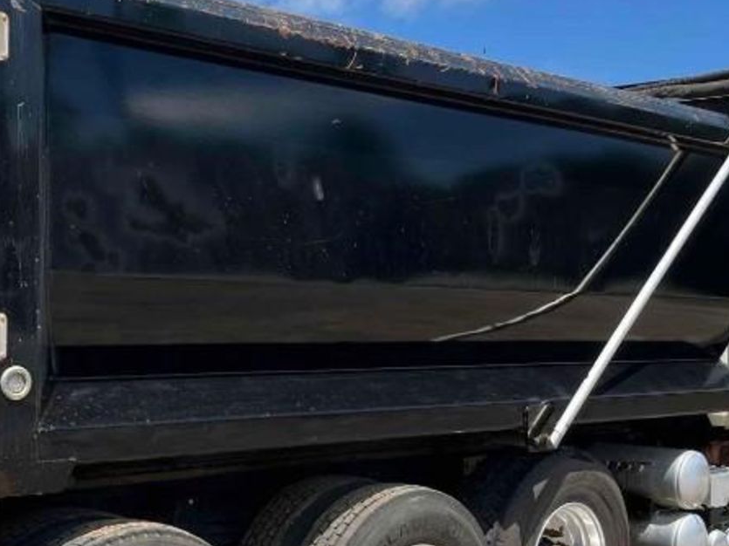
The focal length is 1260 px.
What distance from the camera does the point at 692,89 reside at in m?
7.07

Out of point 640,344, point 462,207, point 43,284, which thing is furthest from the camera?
point 640,344

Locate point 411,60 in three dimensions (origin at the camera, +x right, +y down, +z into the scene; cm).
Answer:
(18, -81, 489)

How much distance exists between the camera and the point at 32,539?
12.3ft

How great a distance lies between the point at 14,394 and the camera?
11.9ft

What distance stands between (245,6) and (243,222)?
29.0 inches

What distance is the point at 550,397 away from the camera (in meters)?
5.66

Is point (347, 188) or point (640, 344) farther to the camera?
point (640, 344)

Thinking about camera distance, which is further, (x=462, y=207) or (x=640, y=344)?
(x=640, y=344)

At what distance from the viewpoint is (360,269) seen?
4.77m

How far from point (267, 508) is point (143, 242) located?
4.11 ft

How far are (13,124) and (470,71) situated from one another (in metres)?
2.12

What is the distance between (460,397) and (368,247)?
83 centimetres

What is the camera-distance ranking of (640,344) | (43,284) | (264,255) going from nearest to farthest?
(43,284), (264,255), (640,344)

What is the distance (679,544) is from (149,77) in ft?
12.7

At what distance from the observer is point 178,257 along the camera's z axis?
4140 mm

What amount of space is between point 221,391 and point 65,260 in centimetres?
80

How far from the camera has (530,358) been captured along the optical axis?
567cm

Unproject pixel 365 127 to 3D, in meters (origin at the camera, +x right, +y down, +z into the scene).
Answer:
(0.00, -0.54, 4.80)

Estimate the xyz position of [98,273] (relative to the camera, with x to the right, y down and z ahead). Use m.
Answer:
(-0.83, 0.00, 3.91)

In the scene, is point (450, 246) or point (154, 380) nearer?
point (154, 380)

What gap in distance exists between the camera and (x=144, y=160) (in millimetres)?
4037

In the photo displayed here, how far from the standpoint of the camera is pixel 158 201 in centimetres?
408
